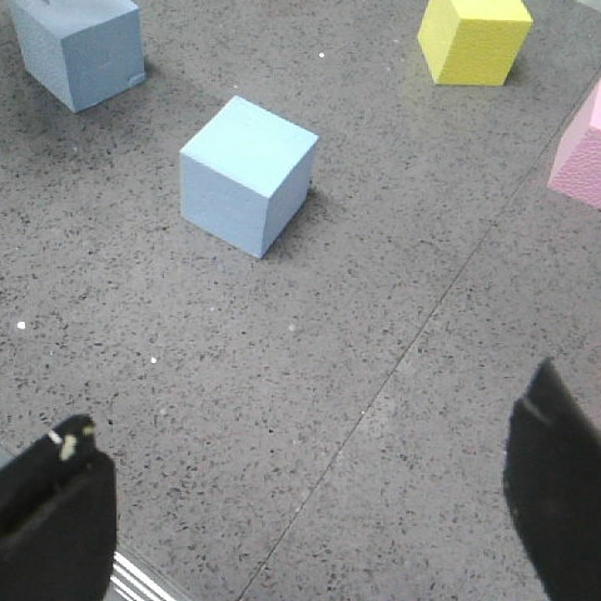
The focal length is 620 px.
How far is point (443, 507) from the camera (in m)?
0.313
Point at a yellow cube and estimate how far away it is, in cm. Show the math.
Pixel: (470, 38)
Opposite edges: (420, 42), (522, 42)
Size in the image = 522 - 420 = 102 px
Real size ≈ 8.4 cm
Depth = focal length · real size / size in the image = 620 · 8.4 / 102 = 51.1 cm
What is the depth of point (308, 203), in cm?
41.6
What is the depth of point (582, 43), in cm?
57.6
